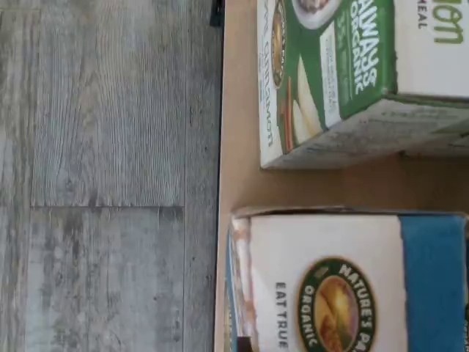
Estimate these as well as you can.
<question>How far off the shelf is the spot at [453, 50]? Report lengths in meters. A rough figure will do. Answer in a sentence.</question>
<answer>The spot at [453, 50] is 0.20 metres above the shelf.</answer>
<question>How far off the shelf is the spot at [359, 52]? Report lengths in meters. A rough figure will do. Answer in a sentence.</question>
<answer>Relative to the shelf, the height of the spot at [359, 52] is 0.19 metres.</answer>
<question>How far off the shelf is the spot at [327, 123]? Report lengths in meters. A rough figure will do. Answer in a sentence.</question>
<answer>The spot at [327, 123] is 0.15 metres above the shelf.</answer>
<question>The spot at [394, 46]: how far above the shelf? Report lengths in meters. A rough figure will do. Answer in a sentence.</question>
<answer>Measured up from the shelf, the spot at [394, 46] is at 0.20 metres.</answer>
